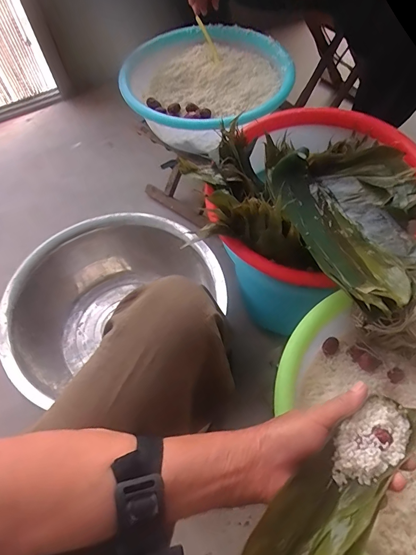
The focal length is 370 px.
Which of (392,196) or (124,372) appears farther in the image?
(392,196)

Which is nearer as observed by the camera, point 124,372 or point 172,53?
point 124,372

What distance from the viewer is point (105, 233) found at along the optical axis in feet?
3.015

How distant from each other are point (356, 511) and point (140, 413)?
0.192 meters

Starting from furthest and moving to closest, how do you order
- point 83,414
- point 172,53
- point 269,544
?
point 172,53, point 83,414, point 269,544

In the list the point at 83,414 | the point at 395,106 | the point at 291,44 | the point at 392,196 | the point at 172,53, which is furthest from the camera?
the point at 291,44

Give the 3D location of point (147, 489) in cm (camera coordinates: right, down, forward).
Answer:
(-4.5, 15.7, 27.5)

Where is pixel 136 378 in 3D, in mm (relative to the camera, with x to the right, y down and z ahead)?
(-65, 92, 336)

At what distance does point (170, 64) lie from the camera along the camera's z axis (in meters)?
0.917

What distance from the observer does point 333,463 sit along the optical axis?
323mm

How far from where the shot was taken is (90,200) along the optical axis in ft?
4.108

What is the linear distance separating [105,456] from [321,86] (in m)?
1.541

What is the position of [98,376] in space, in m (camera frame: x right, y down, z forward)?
(-0.101, 0.091, 0.342)

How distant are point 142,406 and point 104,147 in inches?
47.38

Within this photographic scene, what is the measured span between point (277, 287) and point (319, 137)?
0.305 metres

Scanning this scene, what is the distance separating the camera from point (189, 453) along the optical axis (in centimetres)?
30.3

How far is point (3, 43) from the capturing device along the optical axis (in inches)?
67.85

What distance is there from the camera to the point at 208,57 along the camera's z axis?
93.7 centimetres

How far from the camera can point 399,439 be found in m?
0.312

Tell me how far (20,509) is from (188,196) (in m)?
0.961

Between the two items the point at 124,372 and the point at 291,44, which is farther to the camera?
the point at 291,44

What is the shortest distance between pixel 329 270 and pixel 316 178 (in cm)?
27.3

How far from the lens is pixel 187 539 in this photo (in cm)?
67.8
